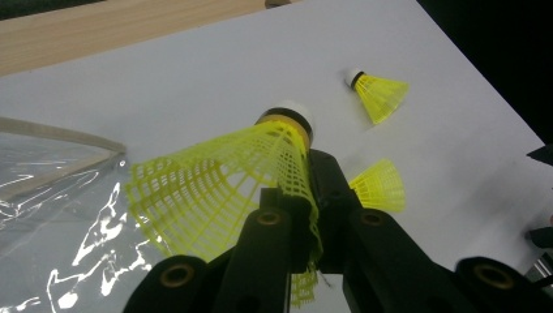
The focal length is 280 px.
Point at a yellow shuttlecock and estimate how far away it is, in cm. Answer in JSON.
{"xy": [381, 91], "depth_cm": 35.9}
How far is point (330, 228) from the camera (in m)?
0.08
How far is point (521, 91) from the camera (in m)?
0.51
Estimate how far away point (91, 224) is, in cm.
27.3
